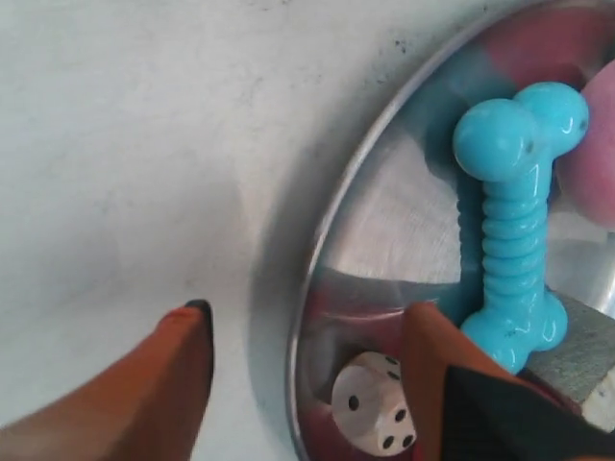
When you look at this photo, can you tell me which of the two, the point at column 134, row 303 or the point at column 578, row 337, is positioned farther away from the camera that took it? point at column 578, row 337
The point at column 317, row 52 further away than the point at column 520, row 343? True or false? False
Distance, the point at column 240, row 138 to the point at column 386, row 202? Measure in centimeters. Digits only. 6.5
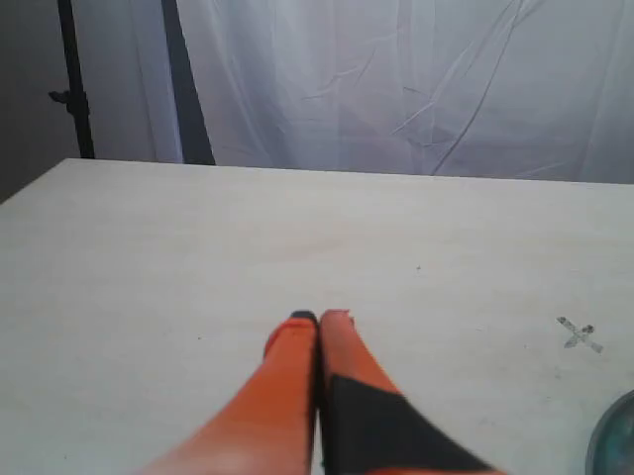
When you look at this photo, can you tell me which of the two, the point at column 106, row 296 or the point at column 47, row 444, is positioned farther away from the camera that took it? point at column 106, row 296
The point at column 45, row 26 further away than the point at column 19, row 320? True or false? True
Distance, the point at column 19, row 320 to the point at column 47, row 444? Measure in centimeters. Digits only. 14.2
